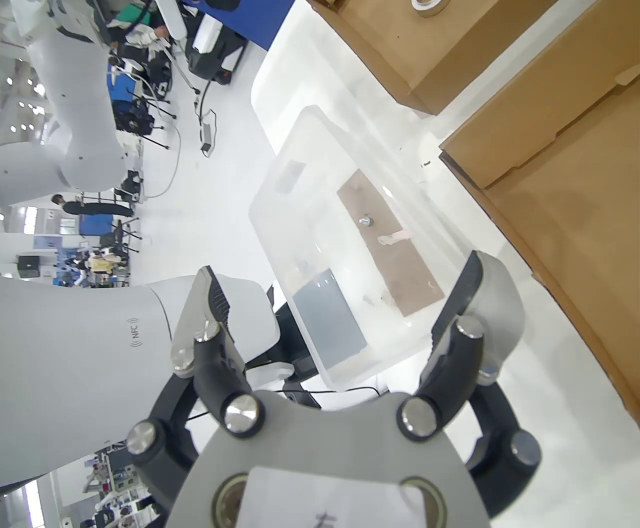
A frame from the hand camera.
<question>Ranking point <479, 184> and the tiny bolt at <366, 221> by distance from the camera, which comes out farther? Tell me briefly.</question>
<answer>Looks like the tiny bolt at <366, 221>.</answer>
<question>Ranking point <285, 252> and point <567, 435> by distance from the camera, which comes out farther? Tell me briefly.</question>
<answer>Looks like point <285, 252>.</answer>
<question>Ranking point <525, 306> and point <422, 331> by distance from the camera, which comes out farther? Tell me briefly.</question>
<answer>Looks like point <422, 331>.</answer>
